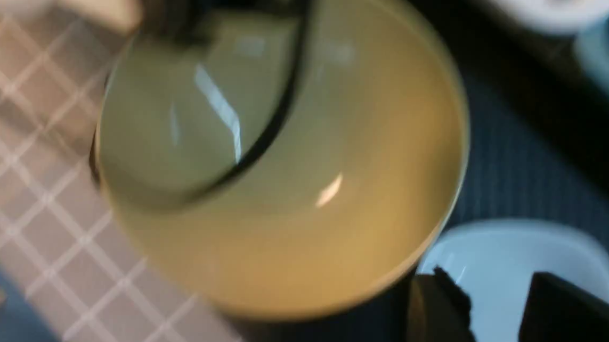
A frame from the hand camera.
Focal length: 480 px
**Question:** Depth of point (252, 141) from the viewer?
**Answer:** Around 0.357 meters.

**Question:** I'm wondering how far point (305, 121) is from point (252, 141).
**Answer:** Around 0.043 meters.

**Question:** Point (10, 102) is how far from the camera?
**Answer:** Around 0.405 meters.

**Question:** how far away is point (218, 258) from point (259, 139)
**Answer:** Around 0.093 meters.

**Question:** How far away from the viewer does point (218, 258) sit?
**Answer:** Around 0.316 meters.

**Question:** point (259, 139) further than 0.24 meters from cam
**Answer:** Yes.

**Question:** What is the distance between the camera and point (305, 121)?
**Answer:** Around 0.349 meters.

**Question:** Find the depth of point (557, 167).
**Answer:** Around 0.336 meters.

